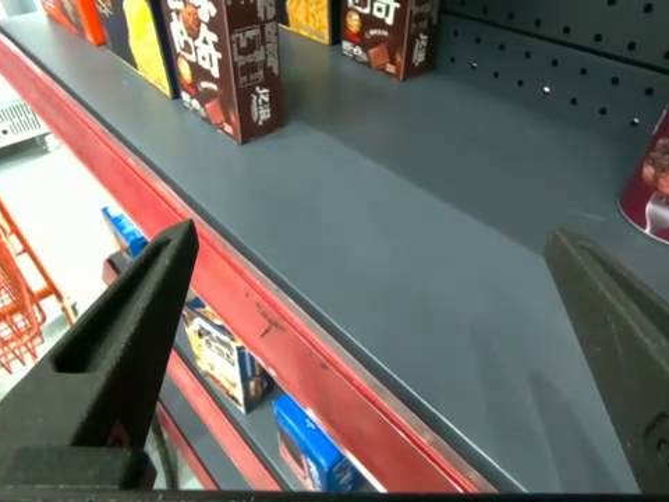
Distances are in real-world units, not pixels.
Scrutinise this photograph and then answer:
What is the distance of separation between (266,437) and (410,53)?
496mm

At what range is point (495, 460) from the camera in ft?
0.65

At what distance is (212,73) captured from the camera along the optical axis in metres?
0.35

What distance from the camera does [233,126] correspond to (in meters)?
0.37

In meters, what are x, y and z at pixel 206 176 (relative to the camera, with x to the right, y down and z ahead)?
(-0.095, -0.056, 0.347)

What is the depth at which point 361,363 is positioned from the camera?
0.793 feet

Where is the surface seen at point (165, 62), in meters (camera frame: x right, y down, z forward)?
(-0.148, -0.166, 0.404)

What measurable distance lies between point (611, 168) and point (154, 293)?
36.0cm

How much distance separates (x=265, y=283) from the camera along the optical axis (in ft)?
0.90

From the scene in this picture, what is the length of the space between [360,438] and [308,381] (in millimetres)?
43

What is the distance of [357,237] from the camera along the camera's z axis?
0.30 m

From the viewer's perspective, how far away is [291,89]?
0.44 meters

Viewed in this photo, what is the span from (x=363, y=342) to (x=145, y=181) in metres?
0.21

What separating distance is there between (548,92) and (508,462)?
0.34 meters

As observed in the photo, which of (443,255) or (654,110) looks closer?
(443,255)

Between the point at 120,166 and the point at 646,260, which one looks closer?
the point at 646,260

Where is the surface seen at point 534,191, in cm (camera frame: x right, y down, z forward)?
(14.5, -4.3, 32.7)

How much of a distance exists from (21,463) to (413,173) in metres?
0.31

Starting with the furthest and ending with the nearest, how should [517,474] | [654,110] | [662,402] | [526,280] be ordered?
1. [654,110]
2. [526,280]
3. [517,474]
4. [662,402]

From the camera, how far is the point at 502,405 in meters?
0.22

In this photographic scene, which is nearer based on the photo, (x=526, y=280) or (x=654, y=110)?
(x=526, y=280)

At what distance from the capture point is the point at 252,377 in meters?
0.60

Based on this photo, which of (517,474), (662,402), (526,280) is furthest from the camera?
(526,280)
